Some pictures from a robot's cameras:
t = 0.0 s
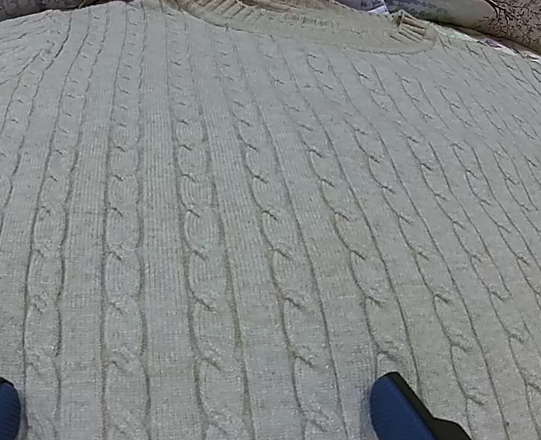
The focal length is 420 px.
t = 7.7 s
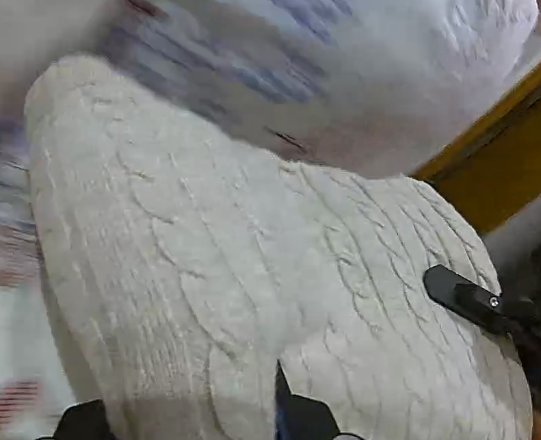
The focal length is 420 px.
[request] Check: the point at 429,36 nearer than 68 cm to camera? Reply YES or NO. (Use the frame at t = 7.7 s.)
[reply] YES
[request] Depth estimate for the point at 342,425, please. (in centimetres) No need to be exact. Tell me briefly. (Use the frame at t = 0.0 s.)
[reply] The point at 342,425 sits about 10 cm away.
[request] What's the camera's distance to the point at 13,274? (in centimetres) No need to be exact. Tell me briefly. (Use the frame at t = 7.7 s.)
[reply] 16 cm from the camera.
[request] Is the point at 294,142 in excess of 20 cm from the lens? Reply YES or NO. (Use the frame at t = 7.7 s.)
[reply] YES
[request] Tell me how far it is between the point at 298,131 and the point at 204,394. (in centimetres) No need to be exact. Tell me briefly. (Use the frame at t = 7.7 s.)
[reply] Roughly 27 cm.
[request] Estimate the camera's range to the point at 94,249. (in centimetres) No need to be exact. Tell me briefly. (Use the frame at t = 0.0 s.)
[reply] Close to 12 cm.
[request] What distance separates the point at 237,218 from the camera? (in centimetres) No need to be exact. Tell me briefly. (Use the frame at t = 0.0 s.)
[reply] The depth is 14 cm.
